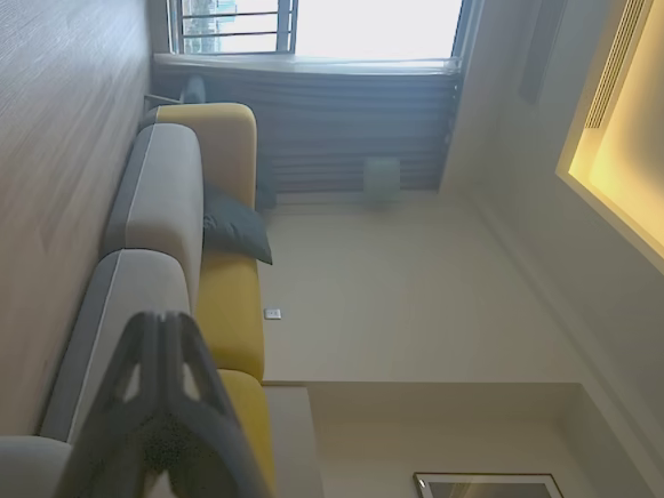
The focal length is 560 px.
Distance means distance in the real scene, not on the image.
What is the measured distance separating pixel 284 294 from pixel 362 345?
543 millimetres

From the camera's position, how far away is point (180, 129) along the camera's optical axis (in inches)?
109.80

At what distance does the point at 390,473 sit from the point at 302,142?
2.32 metres

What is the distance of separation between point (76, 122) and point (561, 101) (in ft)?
10.54

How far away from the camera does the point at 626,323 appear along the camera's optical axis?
3.39 metres

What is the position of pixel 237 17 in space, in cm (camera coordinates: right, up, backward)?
(-66.8, 165.1, -394.7)

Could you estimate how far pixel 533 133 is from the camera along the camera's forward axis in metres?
4.22

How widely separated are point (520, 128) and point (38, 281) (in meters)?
3.77

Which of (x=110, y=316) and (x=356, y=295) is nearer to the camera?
(x=110, y=316)

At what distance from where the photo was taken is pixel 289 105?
13.104 feet

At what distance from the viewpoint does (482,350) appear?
3284mm

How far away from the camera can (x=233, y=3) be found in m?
3.89

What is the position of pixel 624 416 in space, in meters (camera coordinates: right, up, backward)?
(1.368, -0.811, -3.102)

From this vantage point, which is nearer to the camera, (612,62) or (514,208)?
(612,62)

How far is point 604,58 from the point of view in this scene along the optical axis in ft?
11.79

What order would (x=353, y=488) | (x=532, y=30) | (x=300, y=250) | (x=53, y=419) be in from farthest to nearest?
(x=532, y=30), (x=300, y=250), (x=353, y=488), (x=53, y=419)

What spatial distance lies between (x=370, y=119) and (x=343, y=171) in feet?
1.38

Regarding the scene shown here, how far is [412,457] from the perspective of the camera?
9.806 feet

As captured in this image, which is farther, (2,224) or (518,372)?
(518,372)

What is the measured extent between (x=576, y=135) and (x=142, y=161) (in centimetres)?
267.5

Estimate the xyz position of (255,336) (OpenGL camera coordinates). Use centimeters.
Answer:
(-33.6, -38.3, -245.5)

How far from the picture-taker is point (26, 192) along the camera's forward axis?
1223 millimetres

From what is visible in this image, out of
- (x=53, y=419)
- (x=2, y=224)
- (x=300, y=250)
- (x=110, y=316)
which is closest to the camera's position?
(x=2, y=224)
